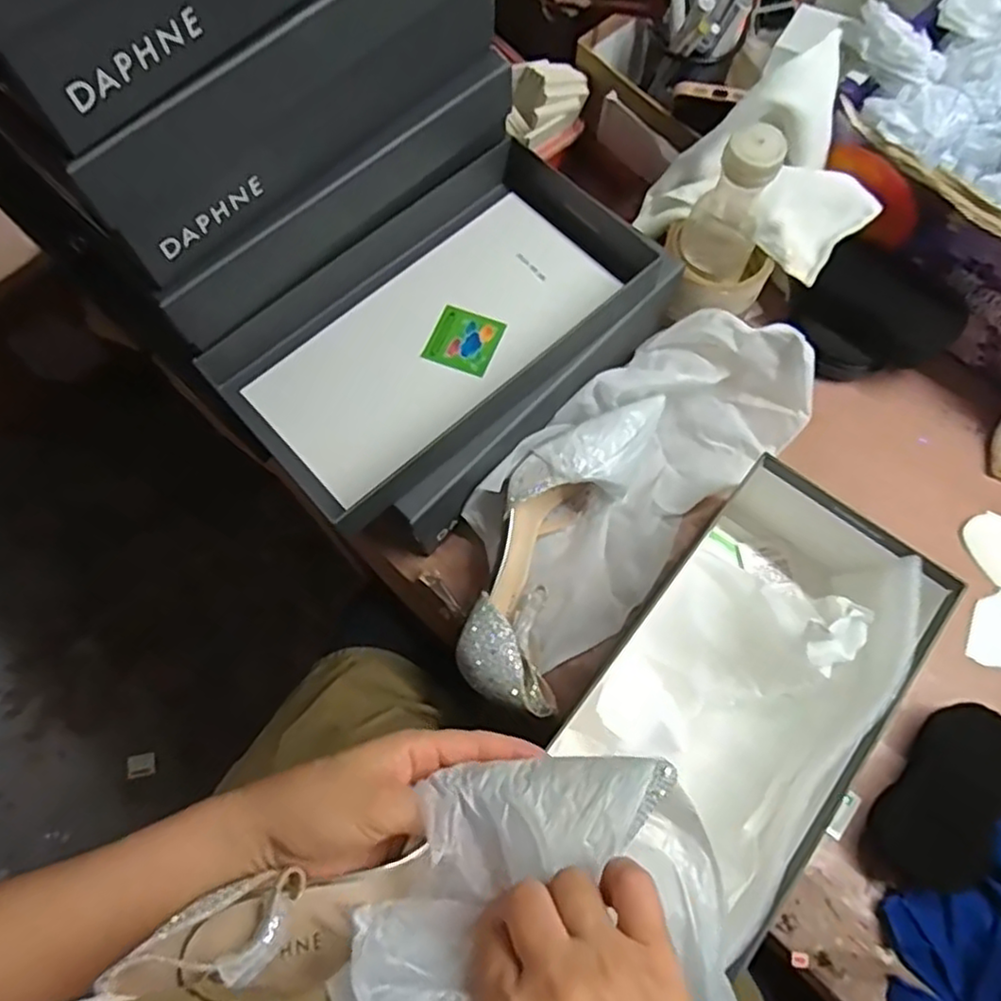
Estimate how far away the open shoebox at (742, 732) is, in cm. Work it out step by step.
Edges: (965, 585), (728, 949)
True size parallel to the image plane ~ 30.2 cm
Size in the image = sqrt((965 - 728)**2 + (949 - 585)**2) = 434 px
Focal length ~ 690 px
Distance from the camera = focal length * true size / size in the image = 690 * 30.2 / 434 = 48.0 cm
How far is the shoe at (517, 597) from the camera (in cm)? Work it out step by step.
Edges: (637, 401), (537, 718)
True size parallel to the image plane ~ 25.3 cm
Size in the image = sqrt((637 - 537)**2 + (718 - 401)**2) = 332 px
Distance from the camera = focal length * true size / size in the image = 690 * 25.3 / 332 = 52.6 cm
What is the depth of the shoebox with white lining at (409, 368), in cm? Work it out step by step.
Edges: (294, 483), (587, 193)
True size parallel to the image plane ~ 31.6 cm
Size in the image = sqrt((587 - 294)**2 + (483 - 193)**2) = 412 px
Distance from the camera = focal length * true size / size in the image = 690 * 31.6 / 412 = 52.9 cm
